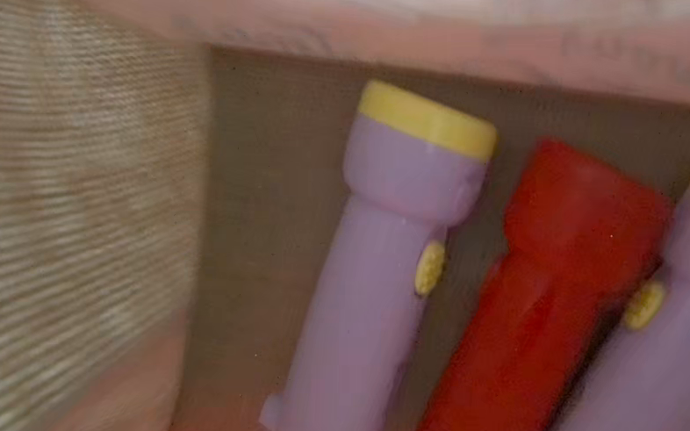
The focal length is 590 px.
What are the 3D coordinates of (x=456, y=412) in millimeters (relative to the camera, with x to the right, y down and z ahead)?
(37, 58, 187)

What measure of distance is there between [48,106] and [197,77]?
0.228ft

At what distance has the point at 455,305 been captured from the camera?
0.685ft

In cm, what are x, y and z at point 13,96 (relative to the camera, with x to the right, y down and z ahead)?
(-7.1, -2.5, 14.1)

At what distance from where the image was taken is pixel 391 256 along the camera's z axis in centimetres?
19.0

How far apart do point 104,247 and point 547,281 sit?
12.3 cm

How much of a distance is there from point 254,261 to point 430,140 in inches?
3.45

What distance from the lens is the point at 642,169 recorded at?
0.184 metres

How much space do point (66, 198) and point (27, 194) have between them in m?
0.012

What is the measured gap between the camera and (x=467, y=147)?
0.570 feet

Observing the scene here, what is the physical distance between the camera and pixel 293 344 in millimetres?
227

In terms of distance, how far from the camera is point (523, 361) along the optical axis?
17.6 cm

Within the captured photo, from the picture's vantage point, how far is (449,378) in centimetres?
19.4

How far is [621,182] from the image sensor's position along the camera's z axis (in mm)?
159

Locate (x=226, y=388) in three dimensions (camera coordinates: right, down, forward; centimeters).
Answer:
(-4.1, 5.9, 23.3)

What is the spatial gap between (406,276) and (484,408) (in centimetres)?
4.5

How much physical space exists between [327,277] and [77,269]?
0.074 metres

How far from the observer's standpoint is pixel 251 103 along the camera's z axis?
224 millimetres
